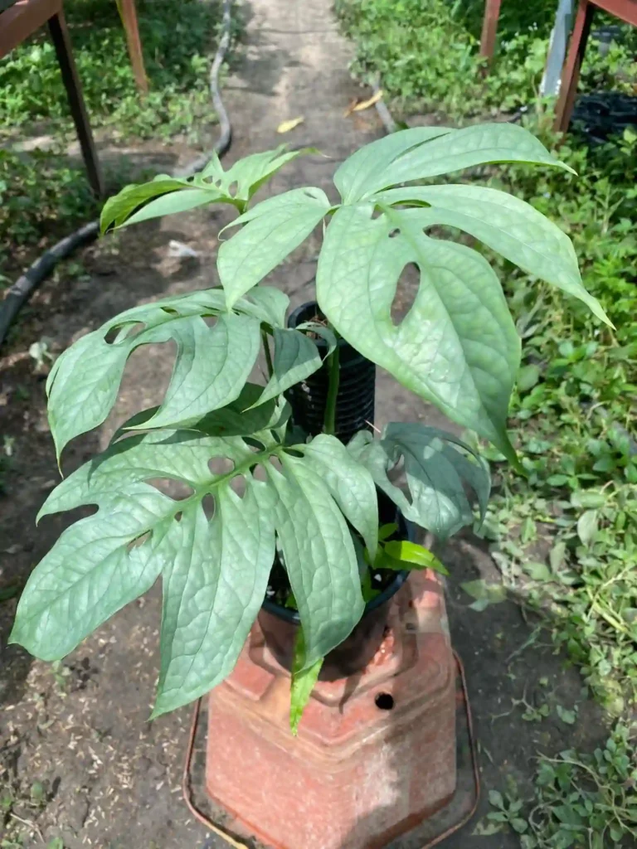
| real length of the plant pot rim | 160 mm |
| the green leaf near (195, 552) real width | 301 mm |
